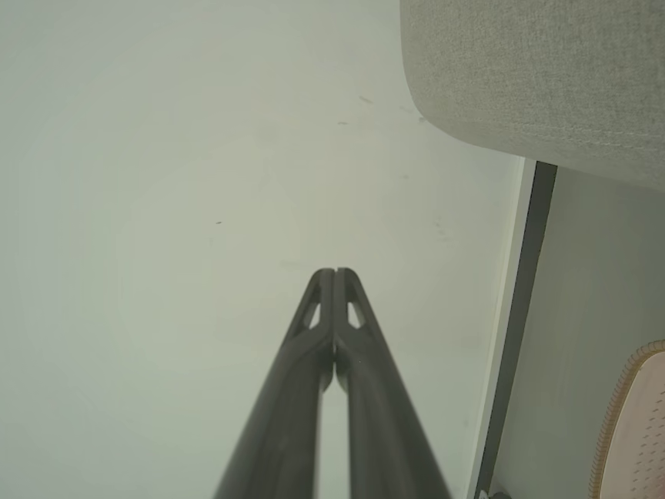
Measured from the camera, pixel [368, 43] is 54 centimetres away.
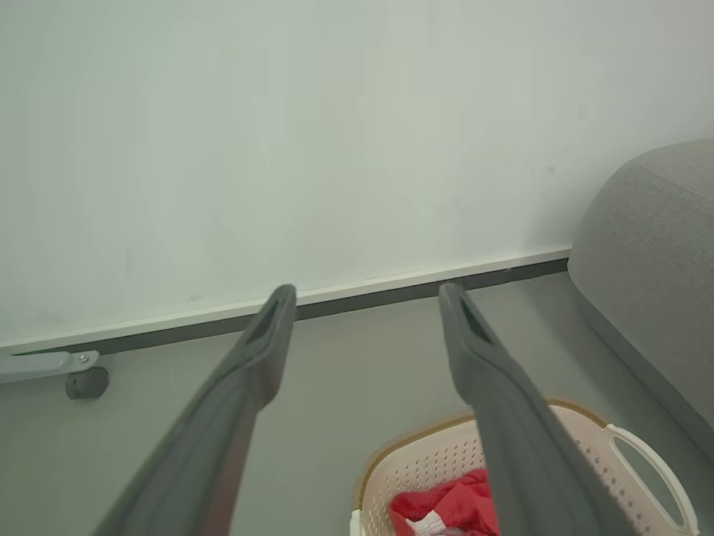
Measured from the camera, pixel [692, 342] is 41 centimetres away.
